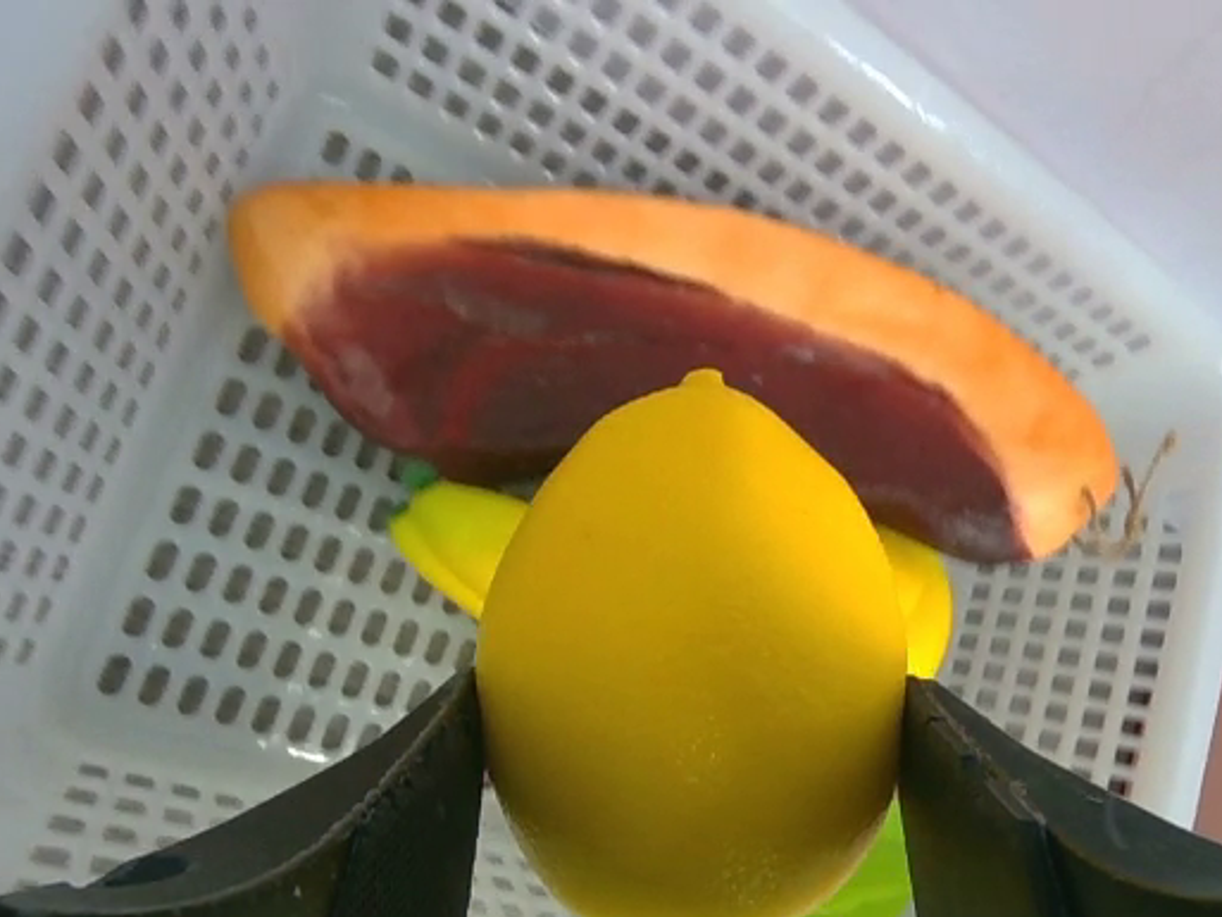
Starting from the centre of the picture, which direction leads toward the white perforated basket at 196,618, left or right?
left
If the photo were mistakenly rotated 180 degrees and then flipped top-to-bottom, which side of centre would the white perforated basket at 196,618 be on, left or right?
right
